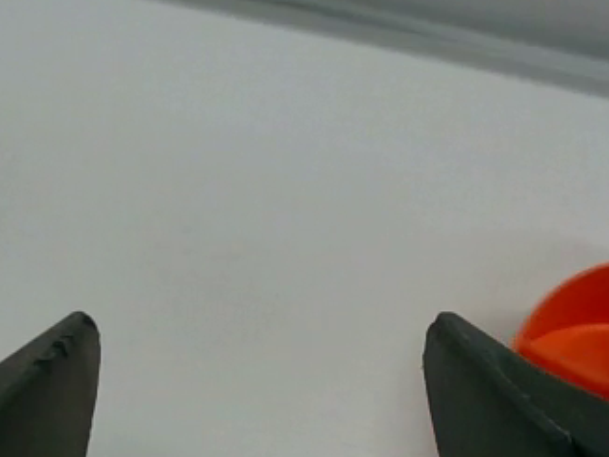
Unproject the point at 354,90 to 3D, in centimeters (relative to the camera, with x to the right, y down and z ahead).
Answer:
(3.2, -9.1, 48.7)

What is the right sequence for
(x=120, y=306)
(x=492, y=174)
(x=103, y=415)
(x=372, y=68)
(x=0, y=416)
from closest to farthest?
(x=0, y=416)
(x=103, y=415)
(x=120, y=306)
(x=492, y=174)
(x=372, y=68)

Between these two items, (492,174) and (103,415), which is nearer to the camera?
(103,415)

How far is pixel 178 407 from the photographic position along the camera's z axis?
14.84 inches

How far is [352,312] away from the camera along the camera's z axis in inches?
16.01

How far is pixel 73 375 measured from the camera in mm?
125

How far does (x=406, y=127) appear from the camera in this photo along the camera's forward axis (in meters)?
0.473

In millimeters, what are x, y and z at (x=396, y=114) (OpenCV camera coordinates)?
(59, -74, 478)

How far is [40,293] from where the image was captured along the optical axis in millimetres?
406

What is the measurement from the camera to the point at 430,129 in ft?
1.549

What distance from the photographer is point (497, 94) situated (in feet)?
1.603

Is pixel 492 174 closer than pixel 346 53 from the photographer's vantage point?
Yes

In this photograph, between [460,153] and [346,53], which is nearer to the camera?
[460,153]

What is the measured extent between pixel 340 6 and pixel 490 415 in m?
0.480

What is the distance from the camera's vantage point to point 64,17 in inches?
20.19

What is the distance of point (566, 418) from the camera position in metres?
0.091

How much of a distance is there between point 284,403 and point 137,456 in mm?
78

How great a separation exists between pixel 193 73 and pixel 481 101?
0.191 metres

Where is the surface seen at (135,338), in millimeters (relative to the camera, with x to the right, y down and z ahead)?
(-92, 60, 395)

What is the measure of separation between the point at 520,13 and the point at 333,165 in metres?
0.192

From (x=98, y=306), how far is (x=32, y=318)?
0.036m

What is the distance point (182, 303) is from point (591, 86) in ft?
1.020

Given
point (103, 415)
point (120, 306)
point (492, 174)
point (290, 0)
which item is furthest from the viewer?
point (290, 0)
